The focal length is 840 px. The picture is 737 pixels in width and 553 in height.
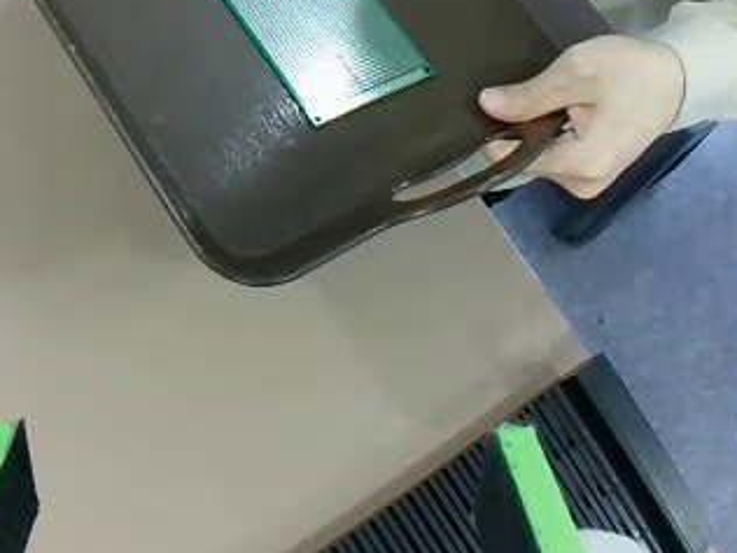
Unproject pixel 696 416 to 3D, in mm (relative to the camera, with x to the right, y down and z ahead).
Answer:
(709, 305, 1702)

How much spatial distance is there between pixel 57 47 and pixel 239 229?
329 millimetres

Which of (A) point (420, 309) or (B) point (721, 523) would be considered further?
(B) point (721, 523)

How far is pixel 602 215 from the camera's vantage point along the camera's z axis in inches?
64.55

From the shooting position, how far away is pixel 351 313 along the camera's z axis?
2.007 ft

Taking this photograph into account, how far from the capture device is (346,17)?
17.81 inches

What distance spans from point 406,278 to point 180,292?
6.68 inches

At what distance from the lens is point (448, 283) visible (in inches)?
25.31

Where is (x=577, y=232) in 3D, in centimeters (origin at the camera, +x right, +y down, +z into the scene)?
(43.2, -8.6, 169.7)

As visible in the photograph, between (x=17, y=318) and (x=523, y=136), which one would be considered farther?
(x=17, y=318)

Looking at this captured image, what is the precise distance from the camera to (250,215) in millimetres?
392

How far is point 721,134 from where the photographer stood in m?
1.968

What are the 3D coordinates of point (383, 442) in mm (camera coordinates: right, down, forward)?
(12, 117, 589)

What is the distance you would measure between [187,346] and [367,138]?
22.4 centimetres

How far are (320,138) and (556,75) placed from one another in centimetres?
12.8

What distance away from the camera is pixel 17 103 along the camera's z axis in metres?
0.587

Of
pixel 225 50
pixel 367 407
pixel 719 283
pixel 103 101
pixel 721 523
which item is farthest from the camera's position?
pixel 719 283

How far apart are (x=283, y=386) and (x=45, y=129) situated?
0.855 feet

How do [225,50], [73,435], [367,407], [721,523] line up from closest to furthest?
[225,50]
[73,435]
[367,407]
[721,523]

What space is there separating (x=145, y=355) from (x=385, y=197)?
23.8cm

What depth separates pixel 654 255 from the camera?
1.789 m

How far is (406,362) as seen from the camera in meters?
0.613
